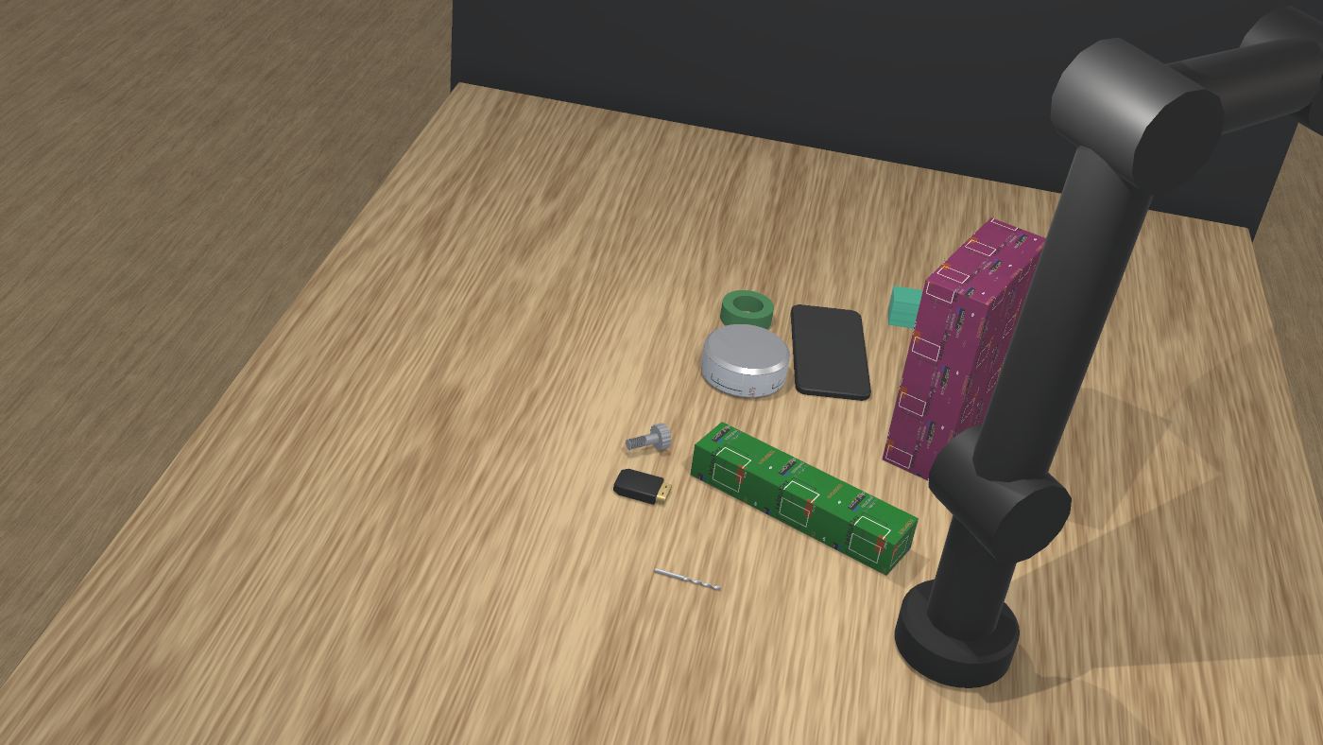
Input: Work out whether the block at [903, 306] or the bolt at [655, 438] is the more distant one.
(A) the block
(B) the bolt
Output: A
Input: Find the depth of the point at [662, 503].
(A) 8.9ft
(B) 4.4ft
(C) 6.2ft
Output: B
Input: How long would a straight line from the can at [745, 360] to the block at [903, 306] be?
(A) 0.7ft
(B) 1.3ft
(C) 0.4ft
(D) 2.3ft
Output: A
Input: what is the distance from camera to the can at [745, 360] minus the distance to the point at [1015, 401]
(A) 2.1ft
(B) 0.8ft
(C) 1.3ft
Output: C
